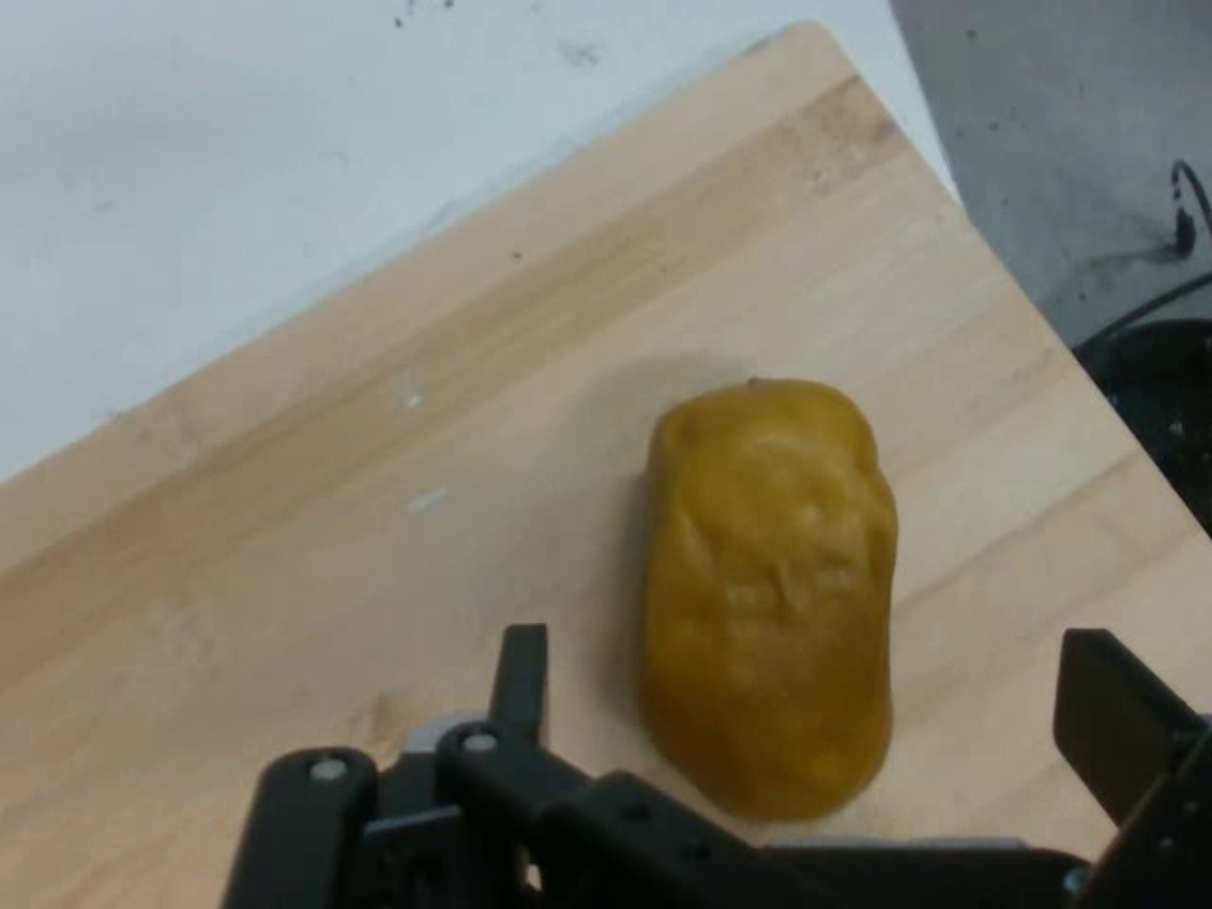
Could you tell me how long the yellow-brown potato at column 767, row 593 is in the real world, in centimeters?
9.4 centimeters
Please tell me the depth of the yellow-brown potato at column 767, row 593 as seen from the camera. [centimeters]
23.1 centimeters
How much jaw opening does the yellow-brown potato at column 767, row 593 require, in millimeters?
52 millimeters
